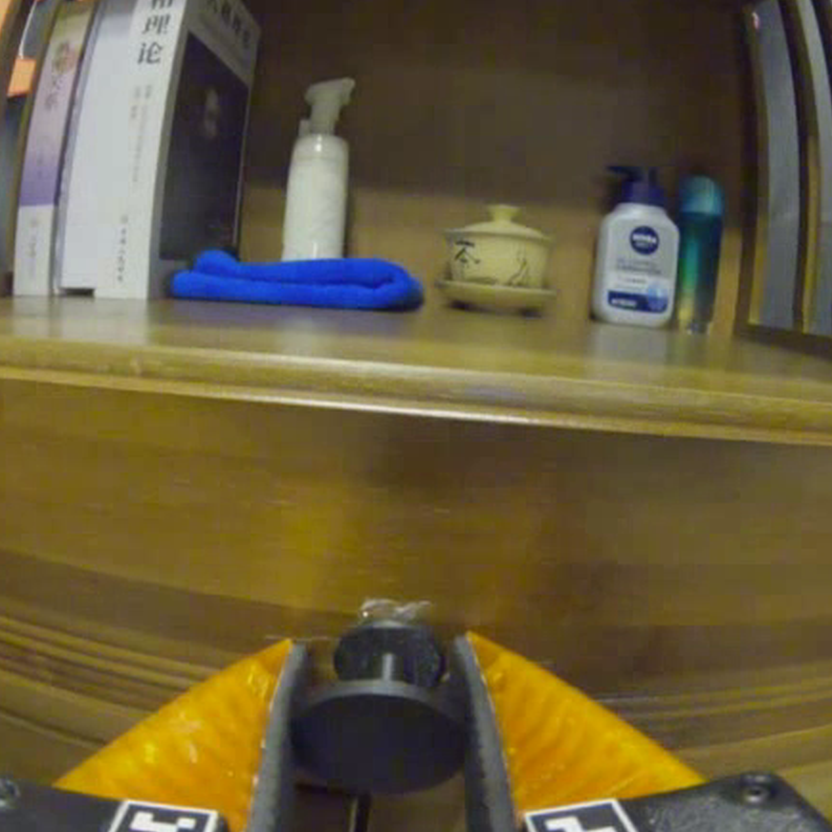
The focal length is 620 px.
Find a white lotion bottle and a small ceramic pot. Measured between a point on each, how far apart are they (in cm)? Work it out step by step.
White lotion bottle: pixel (318, 163), depth ≈ 41.7 cm
Small ceramic pot: pixel (496, 249), depth ≈ 39.1 cm
Offset across the image ≈ 14.9 cm
Depth offset = 41.7 - 39.1 = 2.6 cm
Straight-line distance = sqrt(offset across the image^2 + depth offset^2) = sqrt(14.9^2 + 2.6^2) = 15.1 cm
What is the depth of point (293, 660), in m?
0.12
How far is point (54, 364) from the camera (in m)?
0.14
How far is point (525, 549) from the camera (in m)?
0.13
